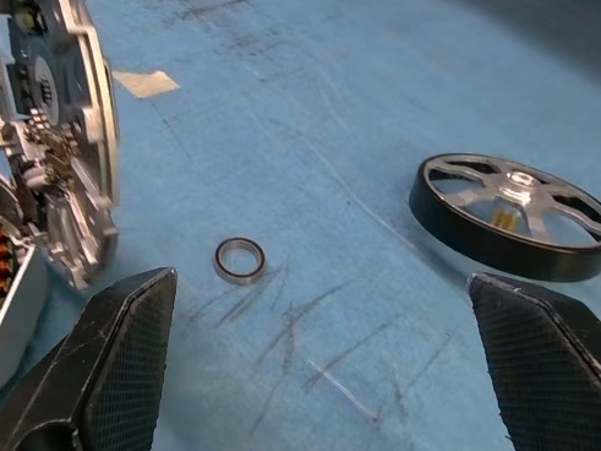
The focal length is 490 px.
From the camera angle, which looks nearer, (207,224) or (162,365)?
(162,365)

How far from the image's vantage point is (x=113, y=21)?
286 millimetres

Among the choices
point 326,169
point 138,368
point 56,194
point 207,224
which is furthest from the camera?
point 326,169

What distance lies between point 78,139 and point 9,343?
6.1 centimetres

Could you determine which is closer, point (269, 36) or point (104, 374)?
point (104, 374)

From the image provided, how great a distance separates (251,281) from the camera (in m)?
0.181

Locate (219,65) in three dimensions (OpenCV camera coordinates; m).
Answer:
(-0.046, -0.092, 0.277)

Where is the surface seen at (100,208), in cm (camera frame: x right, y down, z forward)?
(-4.5, -0.4, 10.7)

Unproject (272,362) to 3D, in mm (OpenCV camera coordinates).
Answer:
(-10, 46, 161)

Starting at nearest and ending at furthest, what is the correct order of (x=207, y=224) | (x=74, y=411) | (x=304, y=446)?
(x=74, y=411)
(x=304, y=446)
(x=207, y=224)

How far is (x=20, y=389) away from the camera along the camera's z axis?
62mm

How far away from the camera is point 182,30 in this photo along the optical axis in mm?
295

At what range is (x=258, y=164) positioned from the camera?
22.6 centimetres

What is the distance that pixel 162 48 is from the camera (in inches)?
10.86

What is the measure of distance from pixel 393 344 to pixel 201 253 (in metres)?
0.079

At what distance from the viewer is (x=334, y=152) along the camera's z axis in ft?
0.802

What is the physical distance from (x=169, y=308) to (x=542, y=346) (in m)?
0.070

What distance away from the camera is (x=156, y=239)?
18.4 cm

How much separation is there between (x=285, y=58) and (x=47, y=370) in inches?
10.44

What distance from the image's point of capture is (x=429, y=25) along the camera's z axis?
379 mm

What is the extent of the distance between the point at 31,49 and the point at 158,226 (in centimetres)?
8.7

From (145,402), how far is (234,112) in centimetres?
19.0

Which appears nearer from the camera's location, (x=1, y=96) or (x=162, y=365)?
(x=162, y=365)
